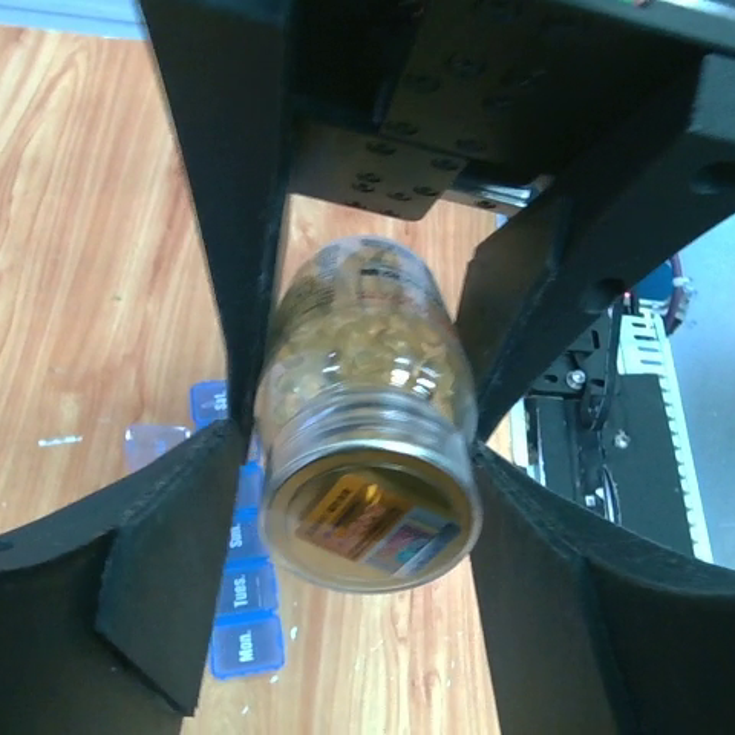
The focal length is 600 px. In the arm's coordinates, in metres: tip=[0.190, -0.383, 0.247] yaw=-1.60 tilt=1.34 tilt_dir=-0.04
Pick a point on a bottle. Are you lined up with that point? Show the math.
Bottle: at (366, 409)
Where the gripper would land, going straight down: (337, 447)
Offset right in the image ~ 0.002 m
Offset up in the image ~ -0.009 m (measured in the arm's xy plane; from this camera angle, the point appears above the landing spot)
Image right, in the arm's axes = (cos(yaw), sin(yaw)) = (cos(-1.60), sin(-1.60)) = (-0.029, -1.000)
Image up, in the arm's axes = (-sin(yaw), cos(yaw)) = (1.000, -0.029)
Move = offset right * image right + offset up * image up = 0.002 * (-0.029, -1.000) + (-0.009) * (1.000, -0.029) = (-0.009, -0.002) m
New position = tip + move = (0.190, -0.383) + (-0.009, -0.002) = (0.181, -0.385) m
Length of the move = sqrt((-0.009)**2 + (-0.002)**2) = 0.009 m
Lined up (within 0.02 m)? 0.009 < 0.02, so yes
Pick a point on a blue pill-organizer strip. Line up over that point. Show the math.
Blue pill-organizer strip: at (247, 634)
Where the gripper would land, going straight down: (337, 447)
Offset right in the image ~ -0.036 m
Offset up in the image ~ -0.035 m
Image right, in the arm's axes = (cos(yaw), sin(yaw)) = (cos(-1.60), sin(-1.60)) = (-0.029, -1.000)
Image up, in the arm's axes = (-sin(yaw), cos(yaw)) = (1.000, -0.029)
Move = offset right * image right + offset up * image up = -0.036 * (-0.029, -1.000) + (-0.035) * (1.000, -0.029) = (-0.034, 0.037) m
New position = tip + move = (0.190, -0.383) + (-0.034, 0.037) = (0.156, -0.346) m
Length of the move = sqrt((-0.034)**2 + 0.037**2) = 0.050 m
Lined up before moving (within 0.02 m)? 0.050 >= 0.02, so no
